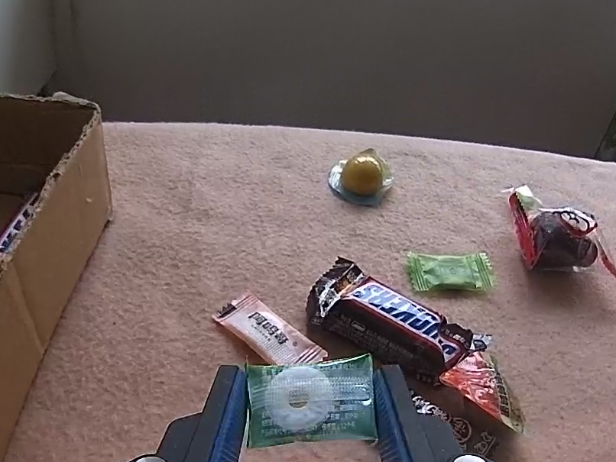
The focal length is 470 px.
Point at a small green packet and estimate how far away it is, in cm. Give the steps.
Pixel: (303, 403)
Edge pixels: (306, 364), (312, 441)
Apparent size = √((312 − 306)² + (441 − 364)²) = 77 px
Real size ≈ 2.0 cm
Distance from the camera = focal length × real size / apparent size = 470 × 2.0 / 77 = 12.2 cm
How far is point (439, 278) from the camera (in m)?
0.236
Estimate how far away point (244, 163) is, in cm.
28.8
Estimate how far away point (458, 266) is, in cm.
24.3
